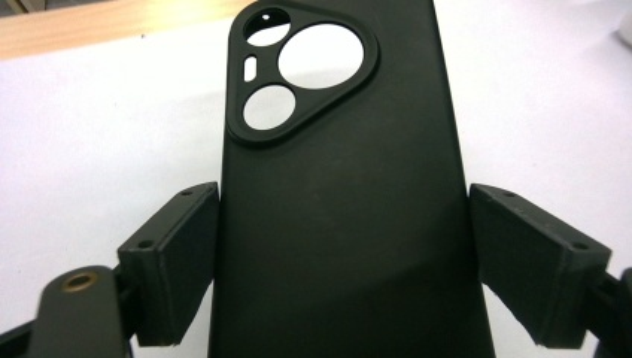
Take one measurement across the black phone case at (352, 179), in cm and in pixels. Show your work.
Real size ≈ 6.6 cm
Endpoints: (222, 179), (462, 179)
Size in the image = 462 − 222 = 240 px
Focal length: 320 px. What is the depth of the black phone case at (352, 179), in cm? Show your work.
Distance from the camera = focal length × real size / size in the image = 320 × 6.6 / 240 = 8.8 cm
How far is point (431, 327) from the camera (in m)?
0.08
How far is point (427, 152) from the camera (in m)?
0.09
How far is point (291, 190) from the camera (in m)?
0.09
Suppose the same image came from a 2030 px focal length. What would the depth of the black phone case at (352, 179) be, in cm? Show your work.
Distance from the camera = focal length × real size / size in the image = 2030 × 6.6 / 240 = 55.8 cm
